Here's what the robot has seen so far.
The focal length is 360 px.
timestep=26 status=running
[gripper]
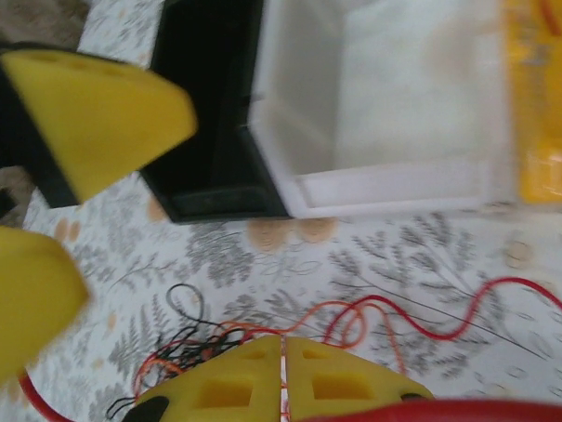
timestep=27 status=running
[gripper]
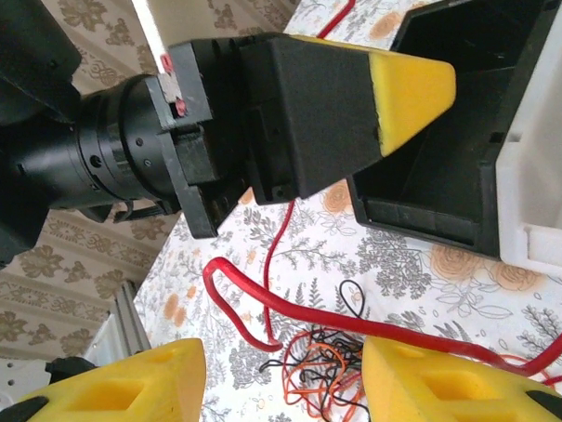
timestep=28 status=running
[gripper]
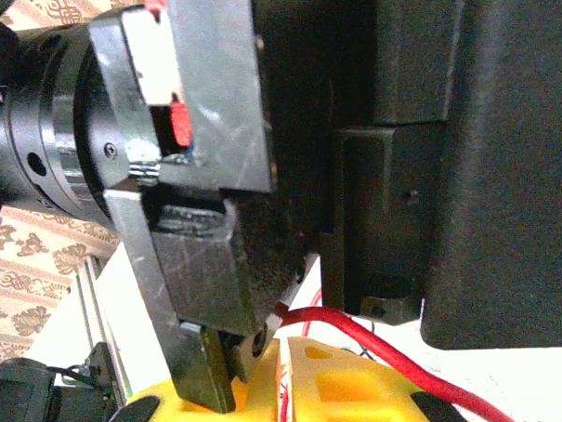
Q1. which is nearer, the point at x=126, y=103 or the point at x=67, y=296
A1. the point at x=126, y=103

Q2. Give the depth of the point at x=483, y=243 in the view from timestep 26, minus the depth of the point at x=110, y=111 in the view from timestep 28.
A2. 119 mm

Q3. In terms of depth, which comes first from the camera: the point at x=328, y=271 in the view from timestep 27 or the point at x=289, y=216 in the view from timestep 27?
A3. the point at x=328, y=271 in the view from timestep 27

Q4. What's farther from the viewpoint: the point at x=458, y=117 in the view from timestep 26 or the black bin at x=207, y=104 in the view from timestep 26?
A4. the black bin at x=207, y=104 in the view from timestep 26

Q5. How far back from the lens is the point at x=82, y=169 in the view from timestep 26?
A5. 139 mm

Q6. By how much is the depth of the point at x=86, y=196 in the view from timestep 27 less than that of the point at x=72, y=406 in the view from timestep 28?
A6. 214 mm

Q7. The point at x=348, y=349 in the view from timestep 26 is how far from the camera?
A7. 216 mm

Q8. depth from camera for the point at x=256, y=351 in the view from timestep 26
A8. 81 mm

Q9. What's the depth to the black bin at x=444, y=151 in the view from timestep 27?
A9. 314 mm

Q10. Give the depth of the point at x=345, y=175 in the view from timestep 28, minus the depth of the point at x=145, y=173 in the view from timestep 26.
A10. -212 mm

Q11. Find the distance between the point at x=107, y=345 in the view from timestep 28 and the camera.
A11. 497 mm

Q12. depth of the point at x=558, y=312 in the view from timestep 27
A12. 213 mm

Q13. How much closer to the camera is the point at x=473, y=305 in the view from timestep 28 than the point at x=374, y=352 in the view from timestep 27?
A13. 24 mm

